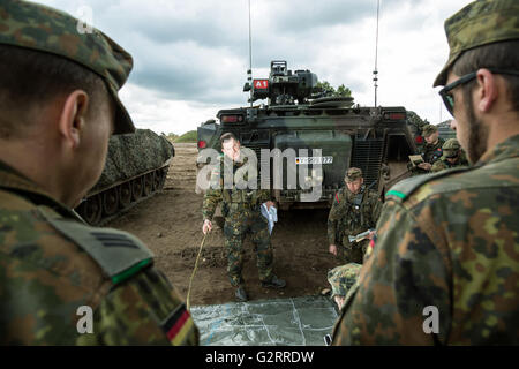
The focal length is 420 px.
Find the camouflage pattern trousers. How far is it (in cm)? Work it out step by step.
Pixel: (237, 243)
Edge pixels: (242, 284), (245, 211)
Apparent size = sqrt((245 - 242)^2 + (284 - 211)^2) = 73 px
True size: about 82.7 cm
Depth = focal length * true size / apparent size = 420 * 82.7 / 73 = 475.8 cm
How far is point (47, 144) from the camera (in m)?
1.815
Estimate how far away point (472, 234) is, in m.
1.811
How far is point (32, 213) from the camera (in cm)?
170.6
